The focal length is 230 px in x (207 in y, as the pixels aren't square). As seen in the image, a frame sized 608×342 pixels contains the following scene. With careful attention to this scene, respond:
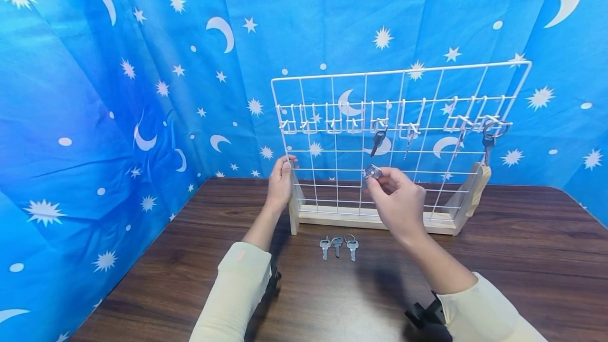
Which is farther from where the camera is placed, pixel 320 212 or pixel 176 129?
pixel 176 129

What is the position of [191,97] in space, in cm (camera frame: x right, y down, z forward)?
(-30.3, -22.6, 63.6)

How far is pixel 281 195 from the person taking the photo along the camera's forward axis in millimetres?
435

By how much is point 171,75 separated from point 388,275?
2.395 ft

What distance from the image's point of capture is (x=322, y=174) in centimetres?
70.7

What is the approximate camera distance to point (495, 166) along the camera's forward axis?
1.915 ft

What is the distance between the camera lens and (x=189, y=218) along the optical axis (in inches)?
25.17

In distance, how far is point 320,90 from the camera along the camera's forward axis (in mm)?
564

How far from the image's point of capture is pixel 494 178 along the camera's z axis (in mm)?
596

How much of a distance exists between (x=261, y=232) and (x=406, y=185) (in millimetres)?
248

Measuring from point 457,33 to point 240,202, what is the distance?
0.666 m

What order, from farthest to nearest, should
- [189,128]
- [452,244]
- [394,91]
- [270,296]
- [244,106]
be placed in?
[189,128] → [244,106] → [394,91] → [452,244] → [270,296]

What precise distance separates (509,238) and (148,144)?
0.822 meters

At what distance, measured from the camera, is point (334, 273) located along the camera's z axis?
45.4 cm

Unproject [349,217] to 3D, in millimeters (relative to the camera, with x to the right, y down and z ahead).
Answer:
(116, 121, 534)

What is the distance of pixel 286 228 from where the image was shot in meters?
0.567

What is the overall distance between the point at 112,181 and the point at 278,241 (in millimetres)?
361

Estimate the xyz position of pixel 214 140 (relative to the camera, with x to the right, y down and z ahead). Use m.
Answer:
(-0.266, -0.104, 0.706)

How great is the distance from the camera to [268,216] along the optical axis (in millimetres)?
416

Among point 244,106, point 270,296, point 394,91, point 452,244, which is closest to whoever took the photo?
point 270,296

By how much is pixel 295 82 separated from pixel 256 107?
126 millimetres

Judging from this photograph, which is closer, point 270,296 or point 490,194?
point 270,296

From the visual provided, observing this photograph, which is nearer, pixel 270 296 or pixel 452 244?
pixel 270 296
